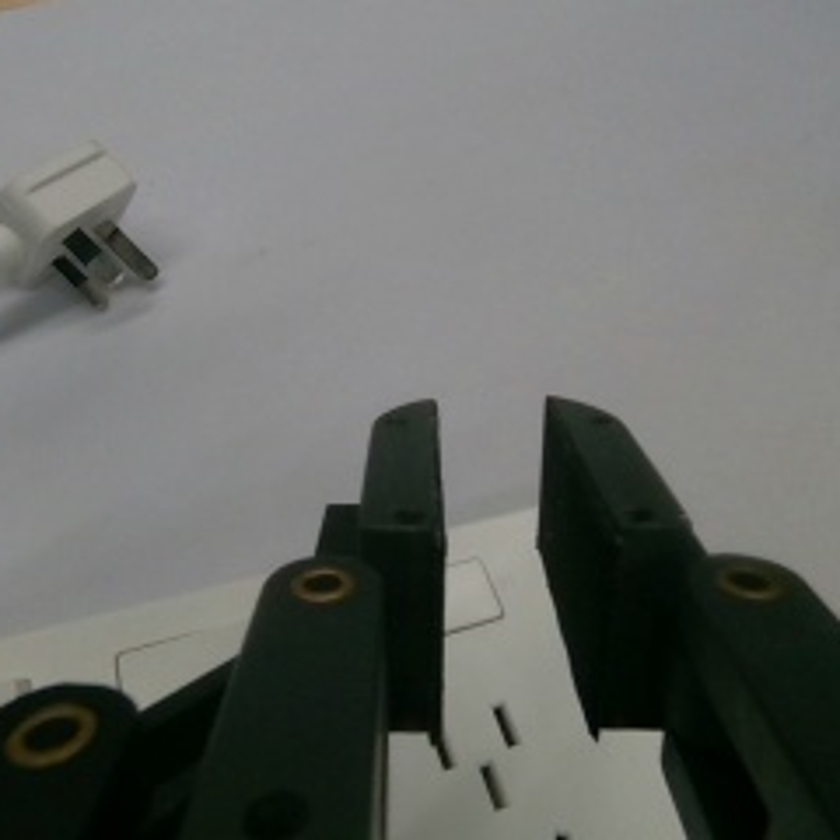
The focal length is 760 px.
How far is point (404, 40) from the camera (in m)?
0.33
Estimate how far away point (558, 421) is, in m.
0.10
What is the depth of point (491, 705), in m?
0.14
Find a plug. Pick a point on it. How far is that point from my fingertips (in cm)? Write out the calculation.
Where the fingertips would meet: at (478, 470), depth ≈ 11.4 cm
Plug: at (61, 204), depth ≈ 19.6 cm
Forward = object depth - fingertip depth = 19.6 - 11.4 = 8.2 cm
Right of the fingertips ≈ -10.1 cm
Down from the fingertips ≈ -6.4 cm
Straight-line distance = √(forward² + right² + down²) = √(8.2² + (-10.1)² + (-6.4)²) = 14.5 cm
